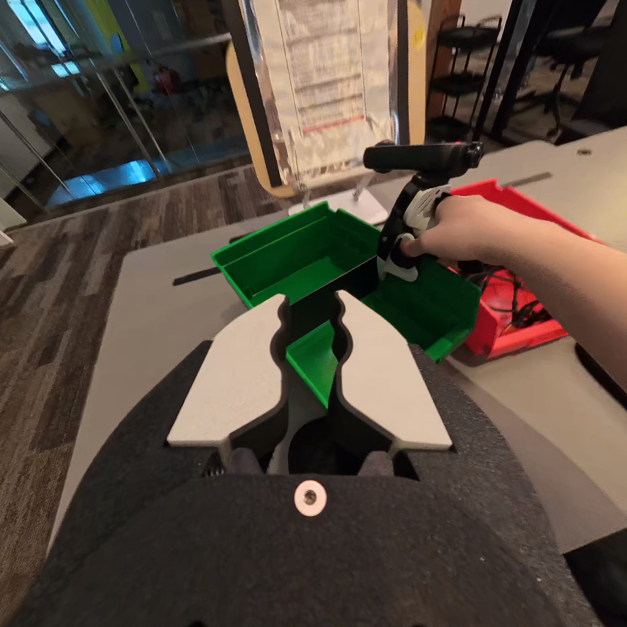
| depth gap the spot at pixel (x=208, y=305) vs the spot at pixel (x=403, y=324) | 14.8 centimeters |
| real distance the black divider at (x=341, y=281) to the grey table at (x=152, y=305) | 42.5 centimeters |
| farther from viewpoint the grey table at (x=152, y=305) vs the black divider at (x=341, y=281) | the grey table |
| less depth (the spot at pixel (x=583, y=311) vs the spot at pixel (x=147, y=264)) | the spot at pixel (x=583, y=311) |
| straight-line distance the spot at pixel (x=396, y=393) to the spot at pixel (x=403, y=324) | 32.8 centimeters |
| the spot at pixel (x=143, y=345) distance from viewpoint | 49.1 centimeters |
